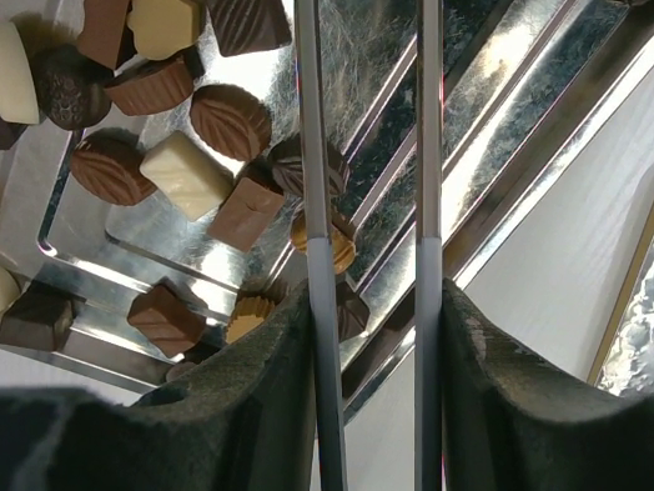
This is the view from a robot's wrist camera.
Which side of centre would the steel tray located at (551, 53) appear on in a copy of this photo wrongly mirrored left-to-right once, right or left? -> Left.
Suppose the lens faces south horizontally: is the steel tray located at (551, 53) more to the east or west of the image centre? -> West.
